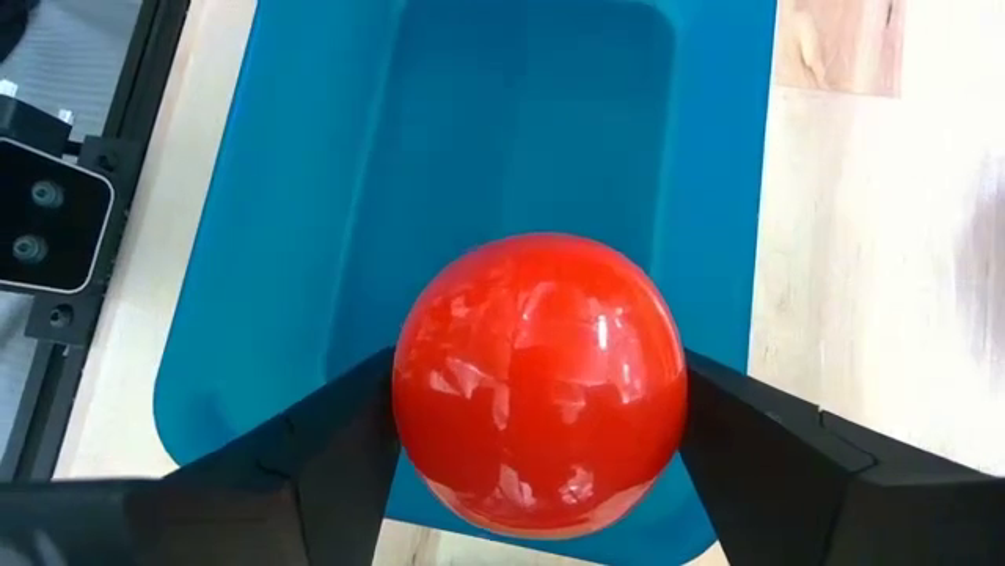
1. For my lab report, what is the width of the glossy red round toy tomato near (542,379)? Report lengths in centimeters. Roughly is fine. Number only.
5
